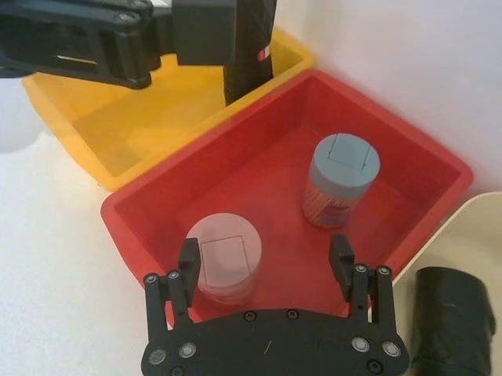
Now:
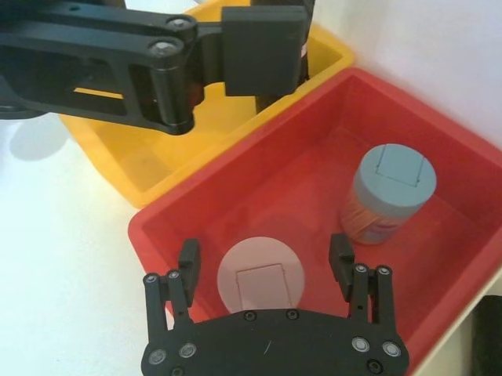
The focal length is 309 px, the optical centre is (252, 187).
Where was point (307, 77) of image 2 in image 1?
[272, 76]
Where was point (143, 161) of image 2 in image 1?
[117, 154]
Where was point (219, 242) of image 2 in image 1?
[189, 227]
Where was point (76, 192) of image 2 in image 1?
[50, 182]
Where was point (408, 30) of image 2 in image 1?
[358, 36]
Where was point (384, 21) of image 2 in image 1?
[339, 28]
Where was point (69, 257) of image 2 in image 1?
[42, 243]
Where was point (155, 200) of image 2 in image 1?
[128, 183]
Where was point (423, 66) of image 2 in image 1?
[373, 68]
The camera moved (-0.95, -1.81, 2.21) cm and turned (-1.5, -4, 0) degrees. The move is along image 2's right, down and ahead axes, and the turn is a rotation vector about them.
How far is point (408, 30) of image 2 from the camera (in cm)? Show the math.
Match in image 1: (358, 36)
Lens distortion: small
Without the rotation = (358, 36) rotated by (1.5, 4, 0) degrees = (384, 22)
Disparity in x = 384 - 408 = -24 px
Pixels from centre = 384 - 252 = 132 px
Depth = (focal length * move right - pixels from centre * move ahead) / disparity = (309 * (-0.95) - 132 * 2.21) / (-24) = (-293.55 - 291.72) / (-24) = -585.27 / (-24) = 24.4 cm
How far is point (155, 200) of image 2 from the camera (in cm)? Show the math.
Match in image 1: (128, 183)
Lens distortion: small
Without the rotation = (128, 183) rotated by (1.5, 4, 0) degrees = (152, 175)
Disparity in y = 175 - 200 = -25 px
Pixels from centre = 175 - 187 = -12 px
Depth = (focal length * move down - pixels from centre * move ahead) / disparity = (309 * (-1.81) - (-12) * 2.21) / (-25) = (-559.29 - (-26.52)) / (-25) = -532.77 / (-25) = 21.3 cm
